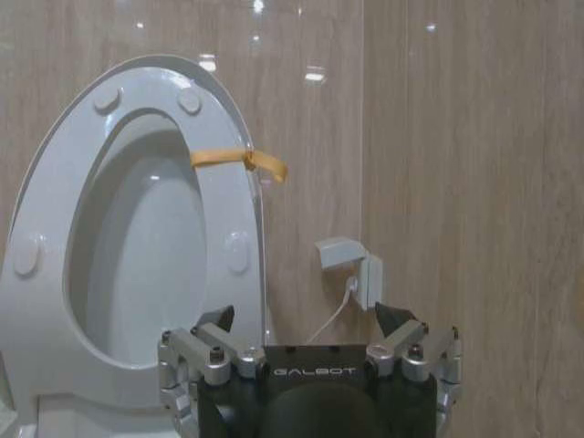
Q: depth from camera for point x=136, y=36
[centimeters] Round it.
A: About 76 cm
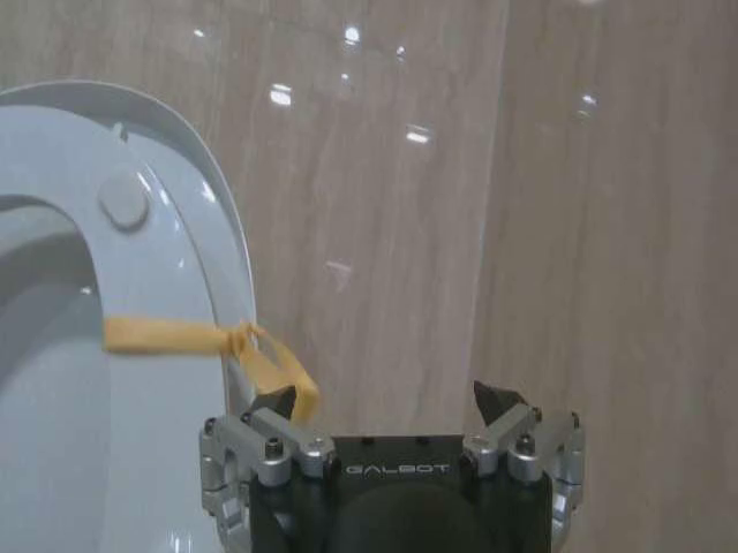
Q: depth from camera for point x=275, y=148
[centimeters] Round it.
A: About 59 cm
